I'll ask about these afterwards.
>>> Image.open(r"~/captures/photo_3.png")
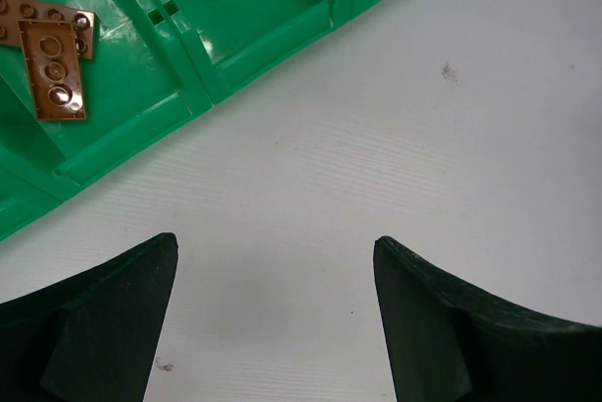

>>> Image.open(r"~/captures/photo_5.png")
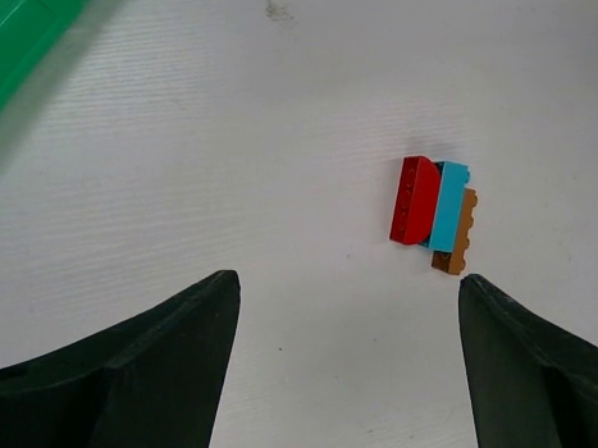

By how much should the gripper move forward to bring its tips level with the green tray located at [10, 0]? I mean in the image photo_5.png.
17.5 cm
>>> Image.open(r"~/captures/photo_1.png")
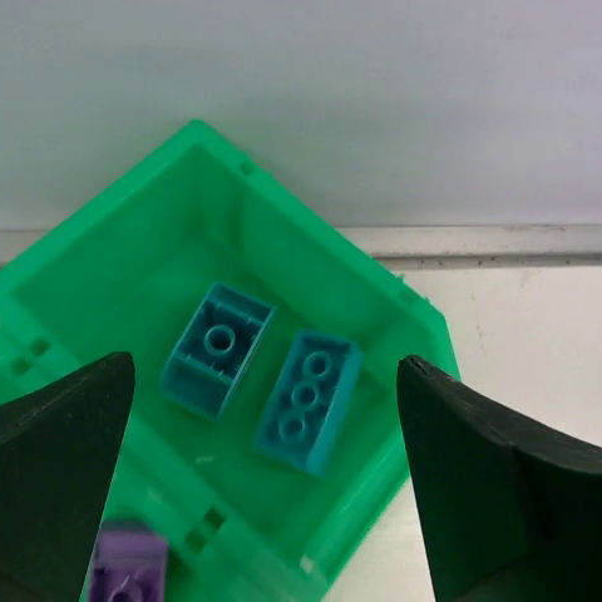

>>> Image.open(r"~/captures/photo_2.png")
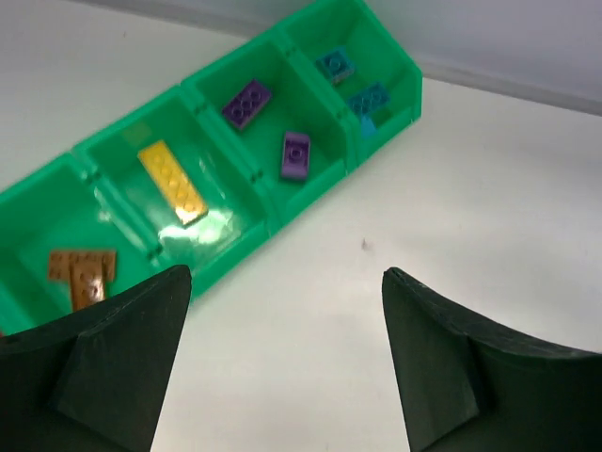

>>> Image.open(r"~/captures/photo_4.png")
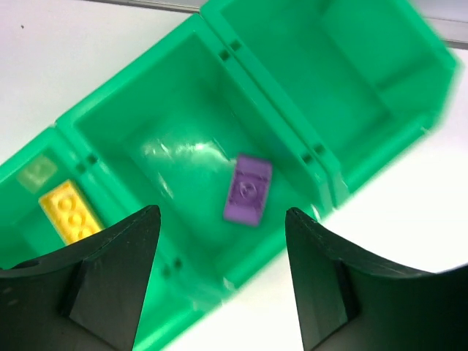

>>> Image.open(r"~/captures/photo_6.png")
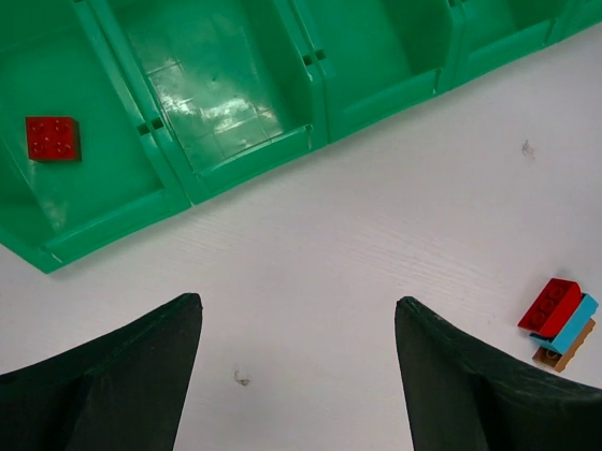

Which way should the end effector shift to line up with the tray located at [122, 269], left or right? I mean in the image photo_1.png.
Left
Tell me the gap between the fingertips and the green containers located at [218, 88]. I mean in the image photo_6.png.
26.5 cm
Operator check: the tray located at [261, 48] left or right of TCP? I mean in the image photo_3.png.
Left
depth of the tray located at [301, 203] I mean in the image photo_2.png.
41.3 cm
